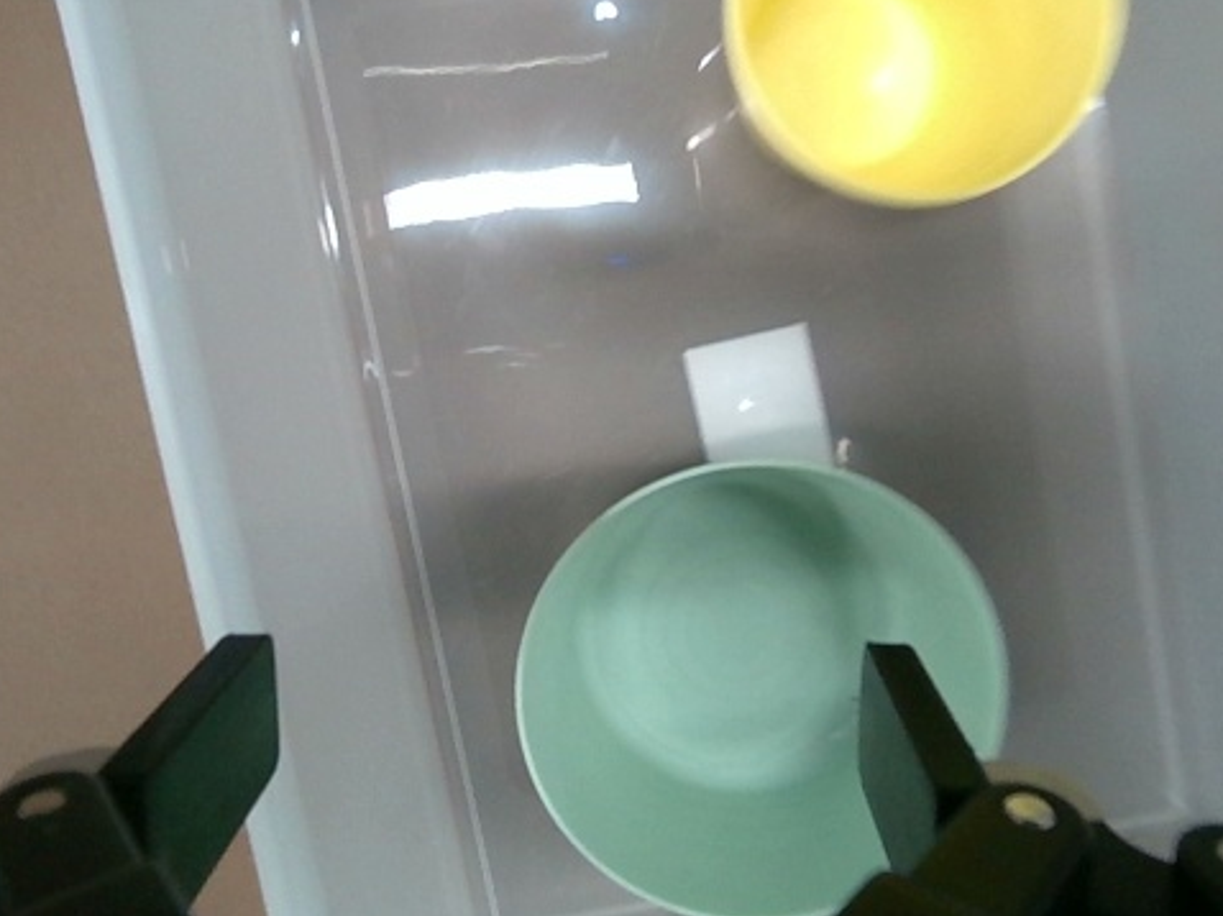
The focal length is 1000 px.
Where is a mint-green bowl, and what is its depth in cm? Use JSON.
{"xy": [758, 684], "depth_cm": 29.1}
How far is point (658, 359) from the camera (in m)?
0.285
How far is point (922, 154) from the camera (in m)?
0.264
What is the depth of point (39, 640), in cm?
29.0
